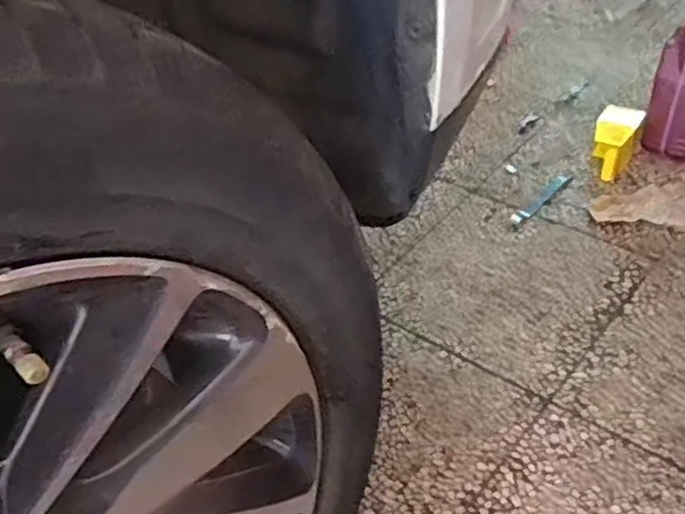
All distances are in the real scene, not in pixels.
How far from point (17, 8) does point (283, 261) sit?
189 mm

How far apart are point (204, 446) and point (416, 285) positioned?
823 millimetres

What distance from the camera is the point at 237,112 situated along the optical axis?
0.362 m

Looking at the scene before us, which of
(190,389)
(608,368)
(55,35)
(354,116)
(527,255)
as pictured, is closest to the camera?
(55,35)

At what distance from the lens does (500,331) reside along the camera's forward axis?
3.716ft

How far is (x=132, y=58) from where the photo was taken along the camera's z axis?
0.314 m

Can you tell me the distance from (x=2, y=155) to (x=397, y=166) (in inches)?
13.52

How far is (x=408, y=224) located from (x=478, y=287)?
0.655ft

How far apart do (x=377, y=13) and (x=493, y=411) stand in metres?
0.668

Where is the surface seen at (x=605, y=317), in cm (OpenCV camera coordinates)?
(43.2, 10.3, 113.2)

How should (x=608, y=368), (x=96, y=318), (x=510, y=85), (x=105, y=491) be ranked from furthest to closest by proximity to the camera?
(x=510, y=85) > (x=608, y=368) > (x=105, y=491) > (x=96, y=318)

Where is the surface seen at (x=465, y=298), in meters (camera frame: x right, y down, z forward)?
(0.212, 0.076, 1.194)

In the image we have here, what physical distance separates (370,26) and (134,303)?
285mm

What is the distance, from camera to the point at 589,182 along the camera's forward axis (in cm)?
139.0

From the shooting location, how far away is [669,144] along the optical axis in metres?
1.393

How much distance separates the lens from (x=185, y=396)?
17.03 inches

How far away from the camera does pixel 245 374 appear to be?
0.439 metres

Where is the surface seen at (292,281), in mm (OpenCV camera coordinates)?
(-30, 17, 434)

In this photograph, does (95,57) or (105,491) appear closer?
(95,57)

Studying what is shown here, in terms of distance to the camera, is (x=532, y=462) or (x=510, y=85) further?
(x=510, y=85)

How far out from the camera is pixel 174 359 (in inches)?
17.12

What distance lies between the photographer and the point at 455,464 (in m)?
0.955

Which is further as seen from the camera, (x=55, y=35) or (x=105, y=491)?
(x=105, y=491)
